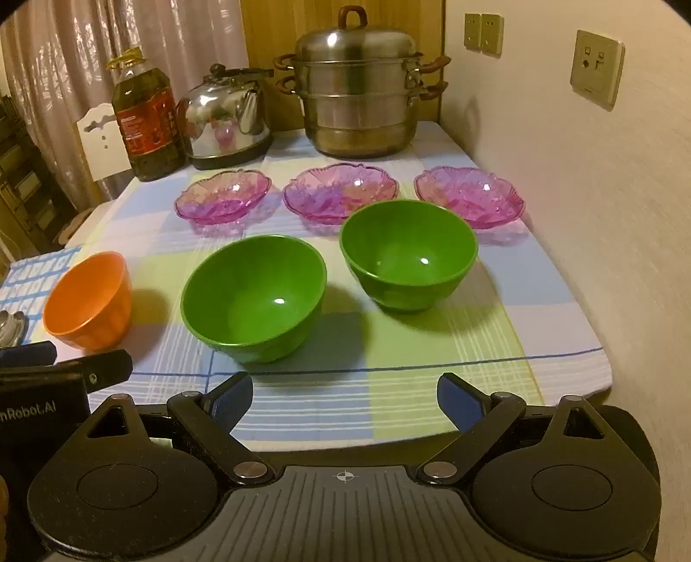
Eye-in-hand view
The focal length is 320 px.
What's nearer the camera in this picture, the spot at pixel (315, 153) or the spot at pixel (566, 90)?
spot at pixel (566, 90)
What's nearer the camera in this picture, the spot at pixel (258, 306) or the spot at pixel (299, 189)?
spot at pixel (258, 306)
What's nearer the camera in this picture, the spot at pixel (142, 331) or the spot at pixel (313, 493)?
spot at pixel (313, 493)
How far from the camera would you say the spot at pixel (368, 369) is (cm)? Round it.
33
